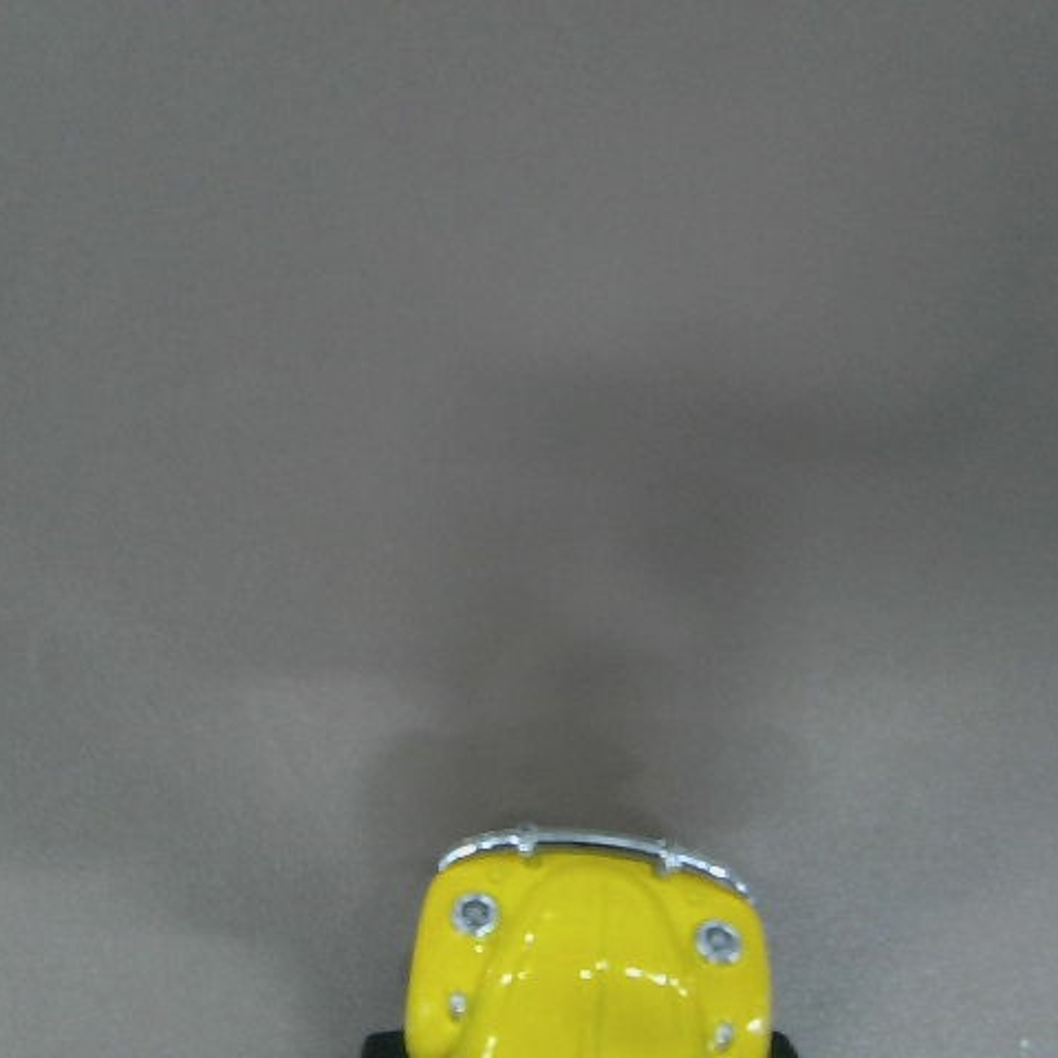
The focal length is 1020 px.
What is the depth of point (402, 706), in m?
0.152
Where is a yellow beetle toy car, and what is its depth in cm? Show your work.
Pixel: (569, 942)
Edges: (417, 942), (763, 942)
Size in pixels = 763 - 417 = 346 px
Physical size: about 4.4 cm
Distance from the camera = focal length * physical size / size in pixels = 1020 * 4.4 / 346 = 13.0 cm
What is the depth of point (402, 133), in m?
0.144
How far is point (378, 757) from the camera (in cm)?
15.3
